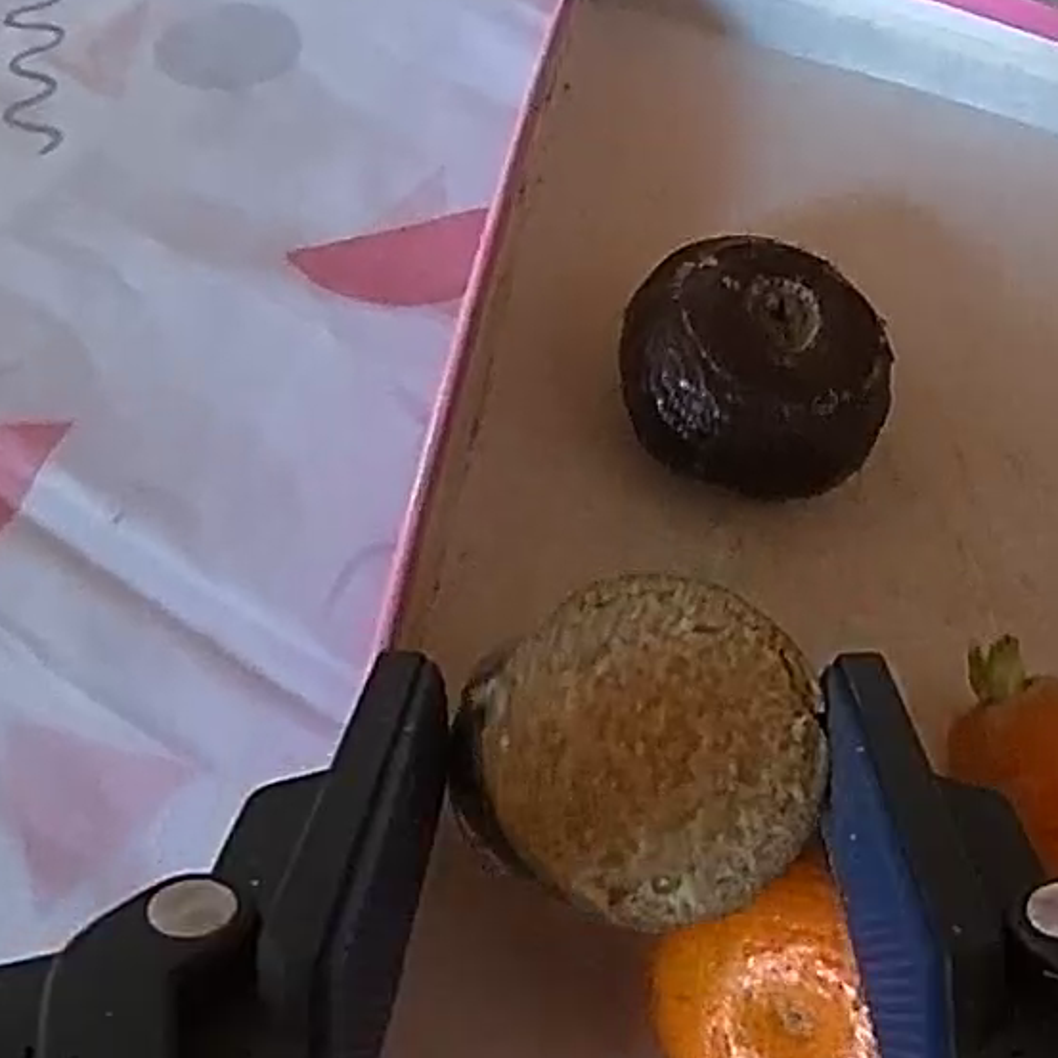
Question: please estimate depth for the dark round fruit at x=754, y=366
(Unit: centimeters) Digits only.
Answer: 17.0

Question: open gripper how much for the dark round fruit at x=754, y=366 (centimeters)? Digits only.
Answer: 4.2

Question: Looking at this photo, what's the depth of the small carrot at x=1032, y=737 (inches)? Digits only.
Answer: 5.8

